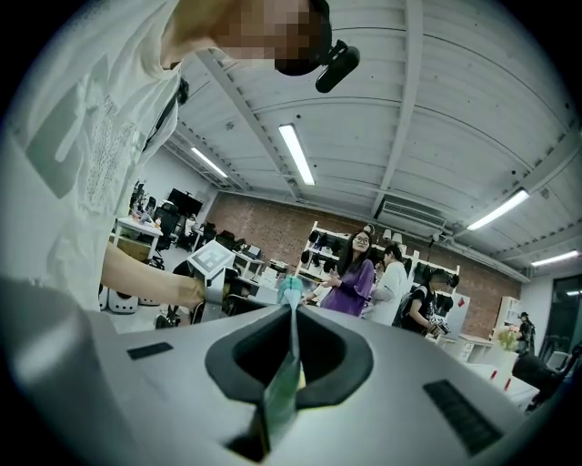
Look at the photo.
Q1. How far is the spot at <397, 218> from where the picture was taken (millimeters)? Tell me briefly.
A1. The spot at <397, 218> appears at a camera distance of 2376 mm.

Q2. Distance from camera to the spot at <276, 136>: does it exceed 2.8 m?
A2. No.

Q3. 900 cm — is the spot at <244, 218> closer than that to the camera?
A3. Yes.

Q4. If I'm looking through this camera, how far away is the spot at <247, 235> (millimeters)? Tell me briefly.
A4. The z-distance from the camera to the spot at <247, 235> is 4105 mm.

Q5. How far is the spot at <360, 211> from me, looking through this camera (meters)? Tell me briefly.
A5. Seen from the camera, the spot at <360, 211> lies at a depth of 3.164 m.

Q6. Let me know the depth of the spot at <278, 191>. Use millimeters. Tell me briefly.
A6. The estimated depth of the spot at <278, 191> from the camera is 4057 mm.

